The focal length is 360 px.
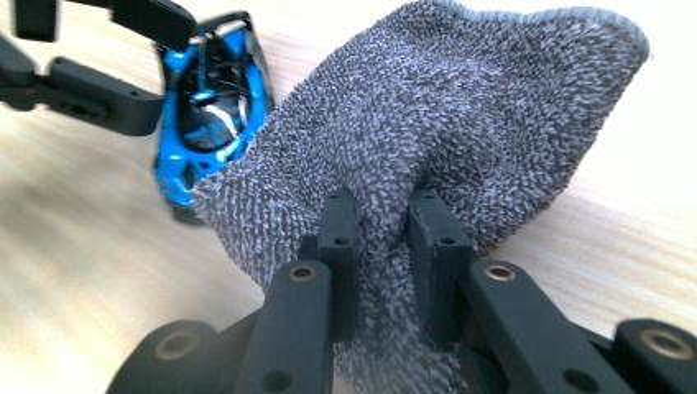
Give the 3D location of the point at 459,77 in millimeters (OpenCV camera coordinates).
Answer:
(37, -40, 119)

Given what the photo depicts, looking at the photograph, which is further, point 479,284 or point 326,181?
point 326,181

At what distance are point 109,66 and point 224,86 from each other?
0.531ft

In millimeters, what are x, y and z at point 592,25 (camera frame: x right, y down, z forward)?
(69, -48, 100)

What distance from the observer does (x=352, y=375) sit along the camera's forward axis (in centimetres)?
8.7

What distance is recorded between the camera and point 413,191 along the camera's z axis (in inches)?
3.94

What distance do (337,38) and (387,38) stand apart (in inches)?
4.80

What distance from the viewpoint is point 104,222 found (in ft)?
0.64

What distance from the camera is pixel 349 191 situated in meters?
0.10

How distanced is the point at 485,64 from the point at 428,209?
0.07m

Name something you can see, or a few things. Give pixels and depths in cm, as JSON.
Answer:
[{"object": "grey knitted cloth", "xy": [461, 105], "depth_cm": 10.7}]

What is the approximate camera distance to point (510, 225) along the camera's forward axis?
3.84 inches

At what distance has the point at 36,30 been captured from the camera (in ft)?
0.58

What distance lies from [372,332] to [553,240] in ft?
0.34

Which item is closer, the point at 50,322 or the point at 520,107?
the point at 520,107

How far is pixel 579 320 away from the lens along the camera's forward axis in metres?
0.13

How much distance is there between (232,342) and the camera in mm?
60
